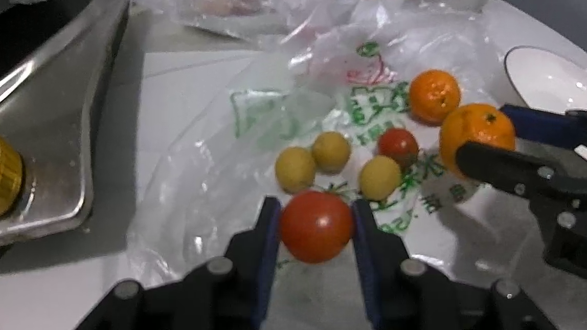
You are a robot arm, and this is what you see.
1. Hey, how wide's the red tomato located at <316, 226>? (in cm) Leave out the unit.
2.7
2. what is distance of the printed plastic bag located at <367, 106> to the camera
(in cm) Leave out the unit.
24.6
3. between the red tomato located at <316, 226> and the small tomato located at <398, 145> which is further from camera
small tomato
